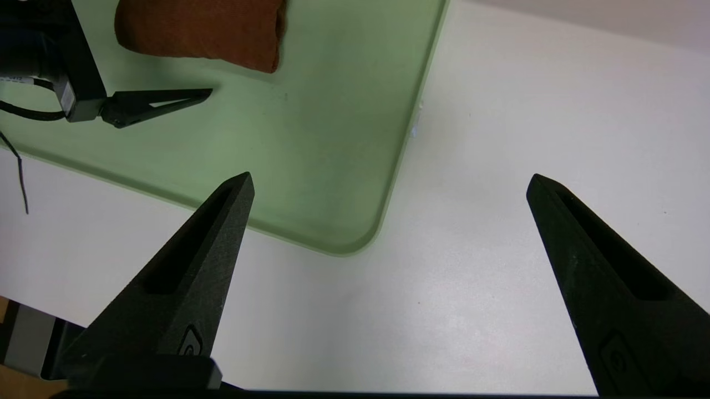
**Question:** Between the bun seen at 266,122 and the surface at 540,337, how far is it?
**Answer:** Not visible

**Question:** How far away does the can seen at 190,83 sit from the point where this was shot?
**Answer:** Not in this picture

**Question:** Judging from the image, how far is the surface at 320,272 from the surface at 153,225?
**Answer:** 15.7 centimeters

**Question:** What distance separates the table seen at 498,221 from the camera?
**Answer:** 28.8 centimeters

